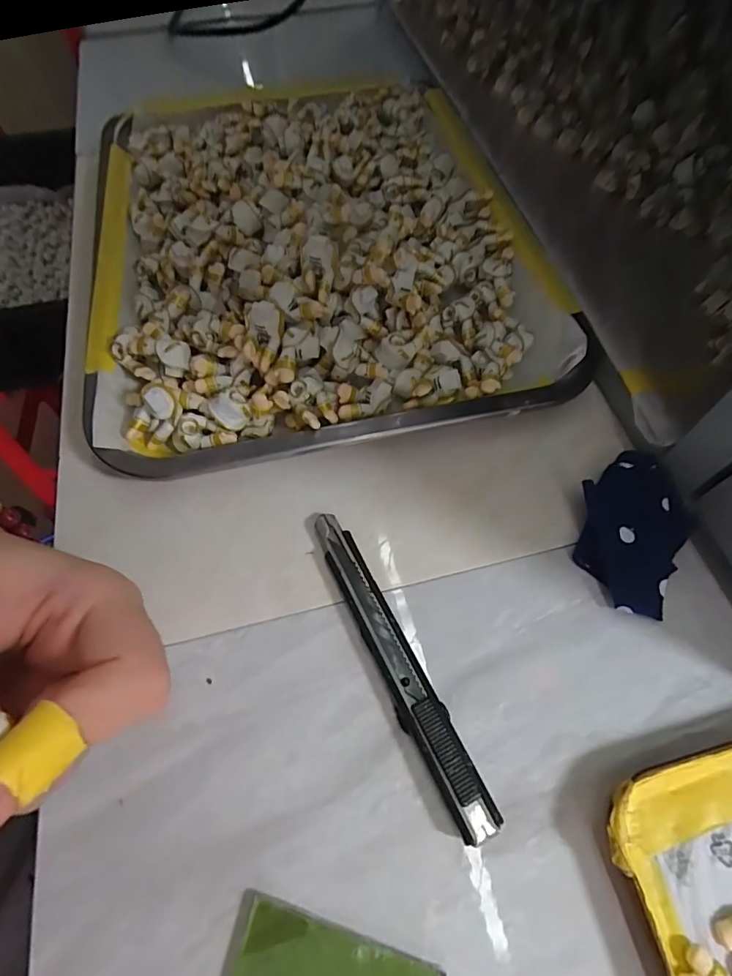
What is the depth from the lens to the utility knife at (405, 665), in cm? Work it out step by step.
Edges: (316, 515), (491, 838)
Actual span across the line of sight ~ 14.9 cm
Span in the image = sqrt((491 - 316)**2 + (838 - 515)**2) = 367 px
Focal length ~ 480 px
Depth = focal length * actual span / span in the image = 480 * 14.9 / 367 = 19.5 cm
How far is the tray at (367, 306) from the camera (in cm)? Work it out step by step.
Edges: (86, 332), (589, 332)
Actual span across the line of sight ~ 31.1 cm
Span in the image = 589 - 86 = 503 px
Depth = focal length * actual span / span in the image = 480 * 31.1 / 503 = 29.7 cm
